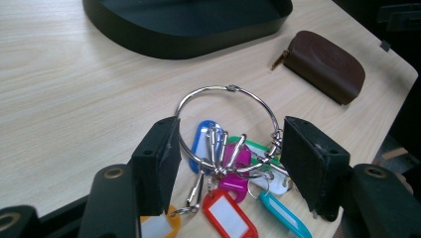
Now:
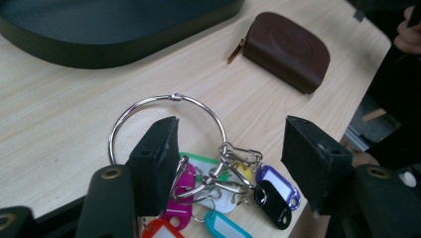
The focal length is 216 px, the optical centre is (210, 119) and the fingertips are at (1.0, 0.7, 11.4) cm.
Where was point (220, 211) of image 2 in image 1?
[273, 192]
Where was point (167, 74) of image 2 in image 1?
[221, 71]
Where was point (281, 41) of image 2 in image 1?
[320, 54]
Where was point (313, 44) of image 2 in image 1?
[349, 60]
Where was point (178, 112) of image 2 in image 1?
[231, 103]
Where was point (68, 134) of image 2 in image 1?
[140, 106]
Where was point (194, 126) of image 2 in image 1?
[245, 116]
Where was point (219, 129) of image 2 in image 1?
[271, 119]
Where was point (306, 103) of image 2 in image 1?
[343, 113]
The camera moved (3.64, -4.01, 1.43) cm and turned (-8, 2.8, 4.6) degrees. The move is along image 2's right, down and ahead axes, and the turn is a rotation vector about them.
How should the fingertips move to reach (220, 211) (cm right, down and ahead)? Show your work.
In image 1: (273, 192)
Lens distortion: small
Corrected for the turn = (273, 192) rotated by (8, -2.8, -4.6) degrees = (264, 154)
Disparity in y = 154 - 211 = -57 px
Pixels from centre = 154 - 119 = 35 px
Depth = (focal length * move down - pixels from centre * move ahead) / disparity = (216 * (-4.01) - 35 * 1.43) / (-57) = (-866.16 - 50.05) / (-57) = -916.21 / (-57) = 16.1 cm
Right of the camera = (x - centre x) * depth / focal length = (220 - 210) * 16.1 / 216 = 0.7 cm
Down from the camera = (y - centre y) * depth / focal length = (211 - 119) * 16.1 / 216 = 6.9 cm
Offset = (right, down, depth) - fingertips = (0.7, 6.9, 16.1) - (1.0, 0.7, 11.4) = (-0.3, 6.2, 4.7) cm
If I closed now, would that point be between the fingertips? no
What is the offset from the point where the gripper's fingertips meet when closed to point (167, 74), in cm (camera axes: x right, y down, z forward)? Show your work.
In image 1: (221, 71)
Lens distortion: small
Corrected for the turn = (221, 71) rotated by (8, -2.8, -4.6) degrees = (205, 38)
Disparity in x = 205 - 167 = 38 px
Pixels from centre = 205 - 210 = -5 px
Depth = (focal length * move right - pixels from centre * move ahead) / disparity = (216 * 3.64 - (-5) * 1.43) / 38 = (786.24 - (-7.15)) / 38 = 793.39 / 38 = 20.9 cm
Right of the camera = (x - centre x) * depth / focal length = (167 - 210) * 20.9 / 216 = -4.2 cm
Down from the camera = (y - centre y) * depth / focal length = (74 - 119) * 20.9 / 216 = -4.4 cm
Offset = (right, down, depth) - fingertips = (-4.2, -4.4, 20.9) - (1.0, 0.7, 11.4) = (-5.2, -5.1, 9.5) cm
If I closed now, would that point be between the fingertips? no
